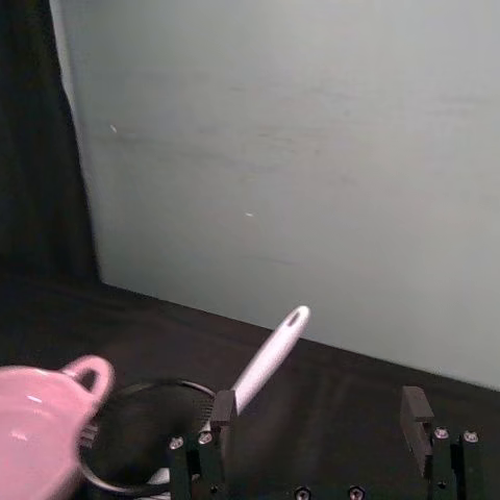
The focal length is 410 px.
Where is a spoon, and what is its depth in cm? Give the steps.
Pixel: (270, 354)
Endpoints: (259, 350), (280, 365)
Span in pixels = √((280 − 259)² + (365 − 350)²) = 26 px
Real span ≈ 1.6 cm
Depth = focal length × real span / span in pixels = 410 × 1.6 / 26 = 25.2 cm
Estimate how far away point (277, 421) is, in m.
0.393
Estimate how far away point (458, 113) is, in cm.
62.5
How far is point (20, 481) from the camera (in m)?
0.305
